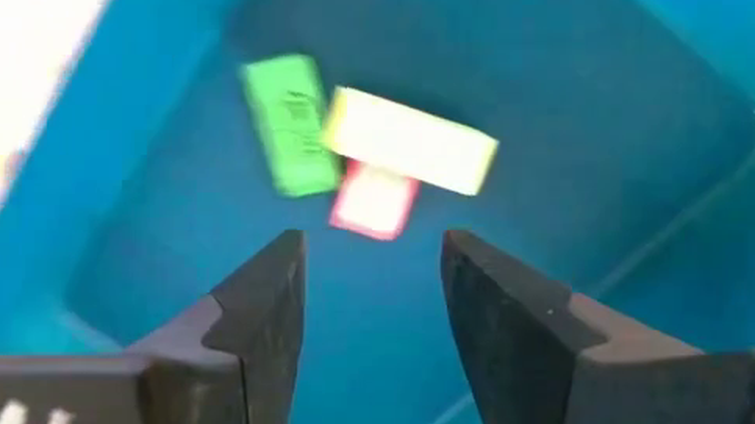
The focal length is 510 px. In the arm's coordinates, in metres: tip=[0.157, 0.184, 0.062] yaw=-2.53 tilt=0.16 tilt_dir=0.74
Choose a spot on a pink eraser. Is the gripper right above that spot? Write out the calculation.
Pink eraser: at (375, 197)
Going straight down, the gripper lands at: (394, 152)
Error right in the picture ≈ -0.006 m
Error up in the picture ≈ -0.019 m
Picture right, in the arm's axes = (cos(yaw), sin(yaw)) = (cos(-2.53), sin(-2.53)) = (-0.819, -0.574)
Picture up, in the arm's axes = (-sin(yaw), cos(yaw)) = (0.574, -0.819)
Move = error right × picture right + error up × picture up = -0.006 × (-0.819, -0.574) + (-0.019) × (0.574, -0.819) = (-0.006, 0.019) m
Goal = tip + move = (0.157, 0.184) + (-0.006, 0.019) = (0.151, 0.203) m
Length of the move = √((-0.006)² + 0.019²) = 0.01992 m
Lined up (within 0.02 m)? 0.01992 < 0.02, so yes
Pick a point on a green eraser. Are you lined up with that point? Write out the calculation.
Green eraser: at (285, 97)
Going straight down, the gripper lands at: (394, 152)
Error right in the picture ≈ -0.037 m
Error up in the picture ≈ 0.016 m
Picture right, in the arm's axes = (cos(yaw), sin(yaw)) = (cos(-2.53), sin(-2.53)) = (-0.819, -0.574)
Picture up, in the arm's axes = (-sin(yaw), cos(yaw)) = (0.574, -0.819)
Move = error right × picture right + error up × picture up = -0.037 × (-0.819, -0.574) + 0.016 × (0.574, -0.819) = (0.039, 0.008) m
Goal = tip + move = (0.157, 0.184) + (0.039, 0.008) = (0.196, 0.192) m
Length of the move = √(0.039² + 0.008²) = 0.040 m
Lined up (within 0.02 m)? 0.040 ≥ 0.02, so no
